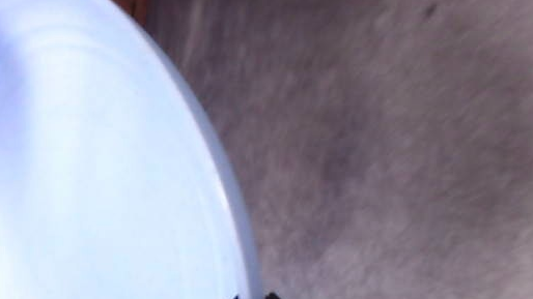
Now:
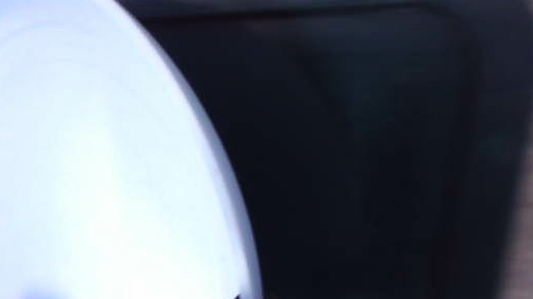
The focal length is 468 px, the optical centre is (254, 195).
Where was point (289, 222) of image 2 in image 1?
out of view
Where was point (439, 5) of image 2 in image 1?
out of view
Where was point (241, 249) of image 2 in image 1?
moved
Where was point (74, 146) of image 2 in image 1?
out of view
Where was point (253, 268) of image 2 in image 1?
moved
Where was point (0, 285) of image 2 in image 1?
out of view
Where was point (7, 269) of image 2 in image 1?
out of view
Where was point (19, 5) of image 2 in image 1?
out of view
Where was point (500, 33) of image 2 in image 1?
out of view
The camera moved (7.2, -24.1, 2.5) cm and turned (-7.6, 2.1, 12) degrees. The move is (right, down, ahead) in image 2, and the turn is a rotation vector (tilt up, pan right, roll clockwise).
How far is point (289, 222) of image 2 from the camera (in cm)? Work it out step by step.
In image 1: out of view, so can't triangulate
Depth by eye ≈ 12.7 cm
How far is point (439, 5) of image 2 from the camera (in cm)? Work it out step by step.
In image 1: out of view, so can't triangulate
Depth by eye ≈ 9.8 cm
